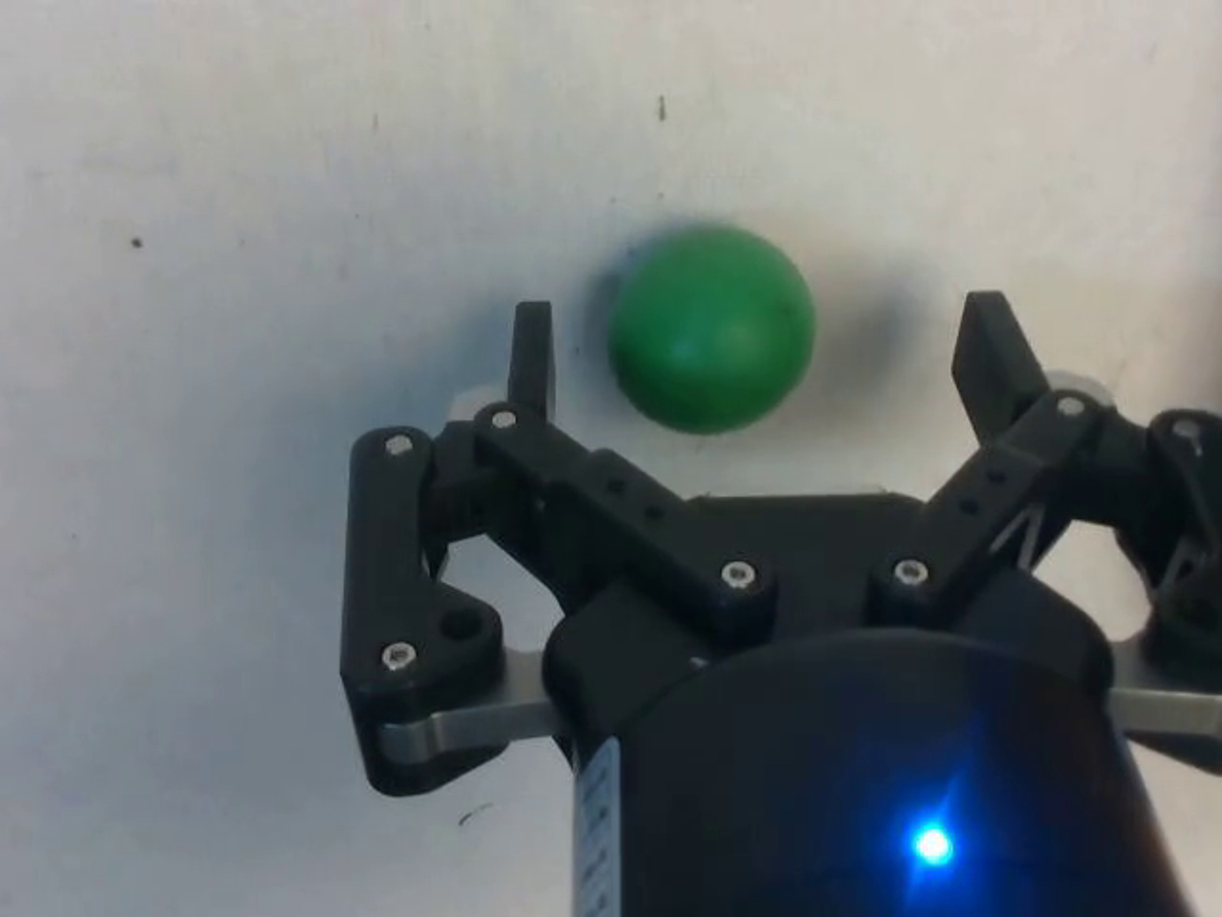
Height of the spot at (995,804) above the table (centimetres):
16.3
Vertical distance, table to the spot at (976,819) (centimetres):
16.5
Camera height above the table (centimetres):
22.3
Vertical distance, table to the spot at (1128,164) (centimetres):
0.0
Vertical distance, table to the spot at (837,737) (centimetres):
15.5
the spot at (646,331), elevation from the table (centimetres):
3.3
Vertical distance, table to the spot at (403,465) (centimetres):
8.9
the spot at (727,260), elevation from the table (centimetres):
2.5
